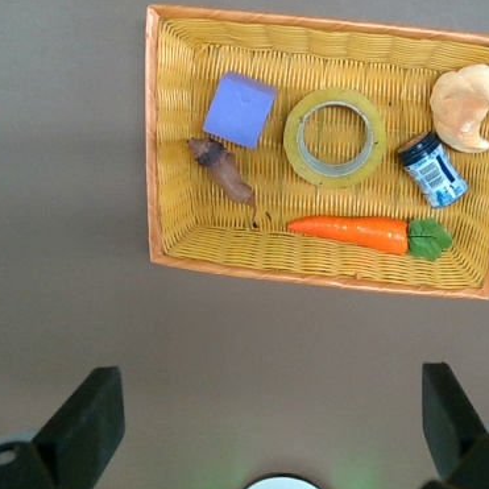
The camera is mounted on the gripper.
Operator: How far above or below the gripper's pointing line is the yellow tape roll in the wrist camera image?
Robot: up 1.0in
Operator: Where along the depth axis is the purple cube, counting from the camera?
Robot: about 21.0in
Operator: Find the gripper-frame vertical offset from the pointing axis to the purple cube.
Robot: up 4.0in
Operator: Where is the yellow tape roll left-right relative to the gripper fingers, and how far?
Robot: right 2.3in
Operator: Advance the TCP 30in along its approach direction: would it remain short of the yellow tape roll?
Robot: no
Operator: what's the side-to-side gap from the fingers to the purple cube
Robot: left 2.1in
